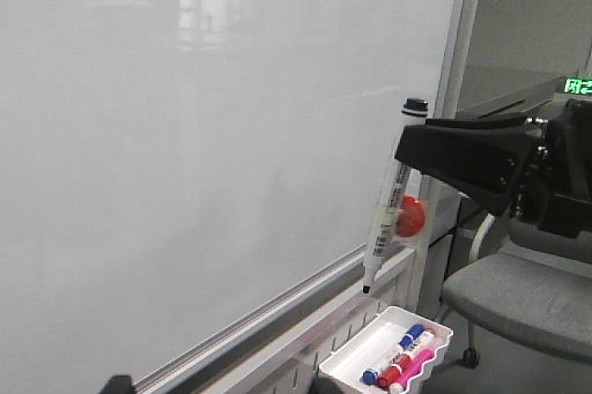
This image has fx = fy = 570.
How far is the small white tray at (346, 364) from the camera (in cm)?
70.9
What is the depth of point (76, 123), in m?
0.272
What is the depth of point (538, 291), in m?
1.448
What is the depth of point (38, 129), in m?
0.257
